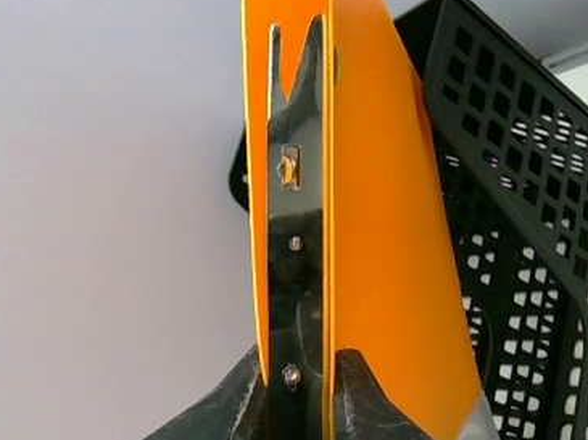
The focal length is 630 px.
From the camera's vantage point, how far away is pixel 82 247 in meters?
0.50

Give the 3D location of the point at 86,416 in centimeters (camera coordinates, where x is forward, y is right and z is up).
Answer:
(48.0, -15.9, -15.1)

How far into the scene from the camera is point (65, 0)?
52.2 centimetres

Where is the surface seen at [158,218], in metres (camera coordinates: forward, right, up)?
(0.535, -0.111, 0.000)

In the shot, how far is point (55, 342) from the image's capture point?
0.48m

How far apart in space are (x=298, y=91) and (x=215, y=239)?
0.44m

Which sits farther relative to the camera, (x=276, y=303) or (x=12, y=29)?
(x=12, y=29)

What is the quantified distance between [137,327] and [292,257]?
0.42 meters

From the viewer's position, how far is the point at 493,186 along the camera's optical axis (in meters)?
0.37

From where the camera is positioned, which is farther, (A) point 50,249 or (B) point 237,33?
(B) point 237,33

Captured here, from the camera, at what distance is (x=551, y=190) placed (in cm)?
41.8

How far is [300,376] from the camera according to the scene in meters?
0.12

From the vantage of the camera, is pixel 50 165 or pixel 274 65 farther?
pixel 50 165

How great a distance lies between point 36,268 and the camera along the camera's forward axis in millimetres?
478

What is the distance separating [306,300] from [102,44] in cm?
46.6

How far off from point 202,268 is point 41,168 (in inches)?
5.84

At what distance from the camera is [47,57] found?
0.51 meters
